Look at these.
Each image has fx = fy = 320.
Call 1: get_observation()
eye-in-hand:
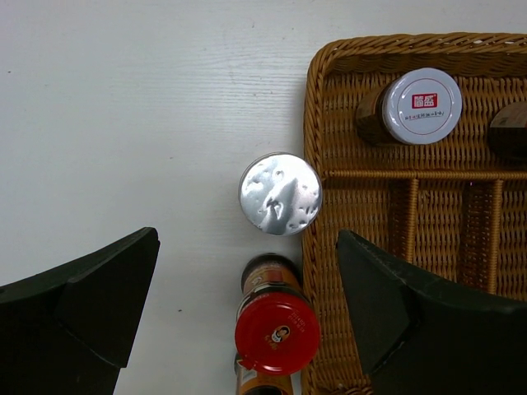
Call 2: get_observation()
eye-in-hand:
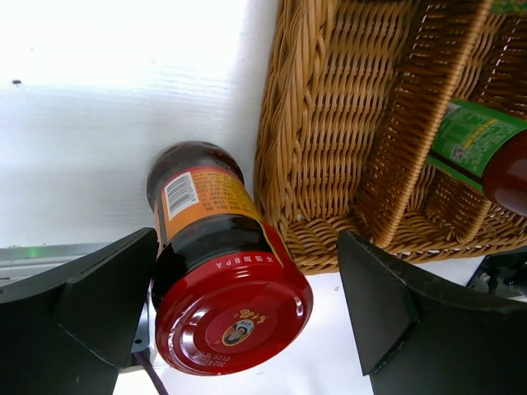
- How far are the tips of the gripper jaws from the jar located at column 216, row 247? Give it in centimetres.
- That's about 3 centimetres.
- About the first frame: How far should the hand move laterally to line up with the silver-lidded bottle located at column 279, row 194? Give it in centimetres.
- About 2 centimetres right.
